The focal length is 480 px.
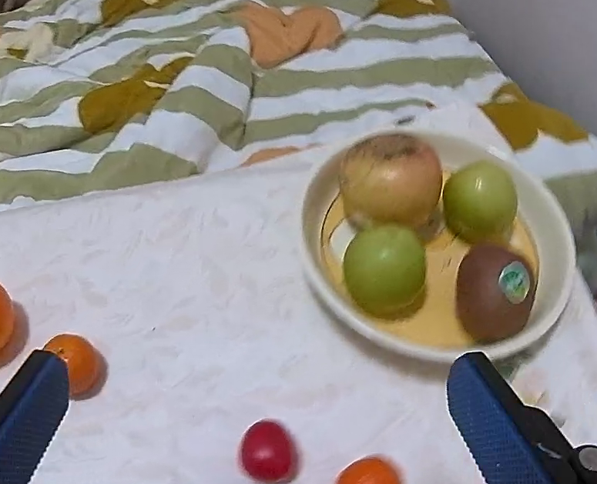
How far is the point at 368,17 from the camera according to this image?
0.930 m

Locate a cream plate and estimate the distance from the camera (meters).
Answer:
(558,240), 0.306 meters

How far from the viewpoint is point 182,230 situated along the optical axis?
1.133 ft

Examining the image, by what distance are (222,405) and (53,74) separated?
76.4cm

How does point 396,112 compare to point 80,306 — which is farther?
point 396,112

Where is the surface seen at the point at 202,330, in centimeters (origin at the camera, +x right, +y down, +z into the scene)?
(-6.1, 5.7, 29.4)

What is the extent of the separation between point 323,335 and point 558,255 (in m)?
0.175

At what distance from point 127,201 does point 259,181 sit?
0.109 meters

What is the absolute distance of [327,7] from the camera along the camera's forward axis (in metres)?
0.909

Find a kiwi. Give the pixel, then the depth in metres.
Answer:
(495, 292), 0.260 metres

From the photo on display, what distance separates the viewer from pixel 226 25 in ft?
2.763

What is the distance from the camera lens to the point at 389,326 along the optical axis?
0.290 metres

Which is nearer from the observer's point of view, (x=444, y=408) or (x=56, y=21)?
(x=444, y=408)

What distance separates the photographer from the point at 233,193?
369mm

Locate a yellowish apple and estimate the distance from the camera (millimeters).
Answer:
[393,179], 289 millimeters

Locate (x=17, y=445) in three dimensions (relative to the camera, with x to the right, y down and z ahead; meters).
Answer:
(-0.054, 0.041, 0.074)

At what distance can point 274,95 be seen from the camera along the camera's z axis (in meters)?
0.779

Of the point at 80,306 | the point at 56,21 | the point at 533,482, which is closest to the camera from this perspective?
the point at 533,482

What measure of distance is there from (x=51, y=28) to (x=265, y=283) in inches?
37.03

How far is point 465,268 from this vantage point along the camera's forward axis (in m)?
0.281
